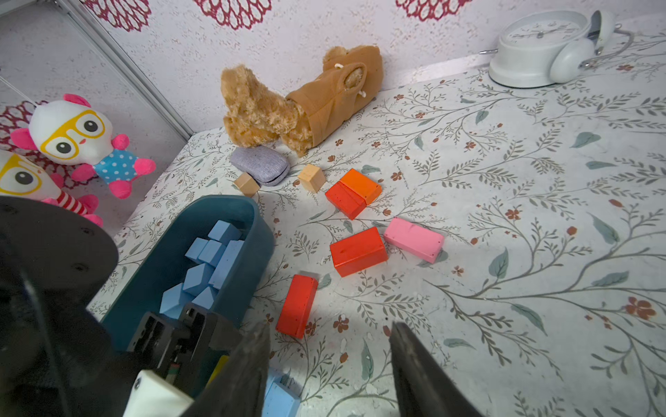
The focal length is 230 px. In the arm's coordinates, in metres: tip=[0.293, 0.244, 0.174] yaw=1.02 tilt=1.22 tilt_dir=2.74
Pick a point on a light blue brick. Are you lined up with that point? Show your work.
Light blue brick: at (199, 274)
Going straight down, the gripper lands at: (399, 385)
Offset right in the picture ≈ -0.241 m
Offset up in the picture ≈ 0.117 m
Picture right, in the arm's axes = (cos(yaw), sin(yaw)) = (cos(1.02), sin(1.02)) = (0.523, 0.852)
Picture up, in the arm's axes = (-sin(yaw), cos(yaw)) = (-0.852, 0.523)
Move = offset right × picture right + offset up × picture up = -0.241 × (0.523, 0.852) + 0.117 × (-0.852, 0.523) = (-0.226, -0.144) m
Target = tip + move = (0.293, 0.244) + (-0.226, -0.144) = (0.067, 0.100) m
Distance to move = √((-0.226)² + (-0.144)²) = 0.268 m
Lined up (within 0.02 m)? 0.268 ≥ 0.02, so no
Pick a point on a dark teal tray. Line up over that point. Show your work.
Dark teal tray: at (160, 272)
Going straight down, the gripper lands at: (399, 385)
Offset right in the picture ≈ -0.310 m
Offset up in the picture ≈ 0.126 m
Picture right, in the arm's axes = (cos(yaw), sin(yaw)) = (cos(1.02), sin(1.02)) = (0.523, 0.852)
Picture up, in the arm's axes = (-sin(yaw), cos(yaw)) = (-0.852, 0.523)
Move = offset right × picture right + offset up × picture up = -0.310 × (0.523, 0.852) + 0.126 × (-0.852, 0.523) = (-0.269, -0.198) m
Target = tip + move = (0.293, 0.244) + (-0.269, -0.198) = (0.024, 0.046) m
Distance to move = √((-0.269)² + (-0.198)²) = 0.334 m
Lined up to begin with (within 0.02 m)? 0.334 ≥ 0.02, so no
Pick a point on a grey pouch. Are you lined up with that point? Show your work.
Grey pouch: at (257, 161)
Going straight down, the gripper lands at: (399, 385)
Offset right in the picture ≈ -0.186 m
Offset up in the picture ≈ 0.307 m
Picture right, in the arm's axes = (cos(yaw), sin(yaw)) = (cos(1.02), sin(1.02)) = (0.523, 0.852)
Picture up, in the arm's axes = (-sin(yaw), cos(yaw)) = (-0.852, 0.523)
Move = offset right × picture right + offset up × picture up = -0.186 × (0.523, 0.852) + 0.307 × (-0.852, 0.523) = (-0.359, 0.002) m
Target = tip + move = (0.293, 0.244) + (-0.359, 0.002) = (-0.066, 0.246) m
Distance to move = √((-0.359)² + 0.002²) = 0.359 m
Lined up (within 0.02 m)? 0.359 ≥ 0.02, so no
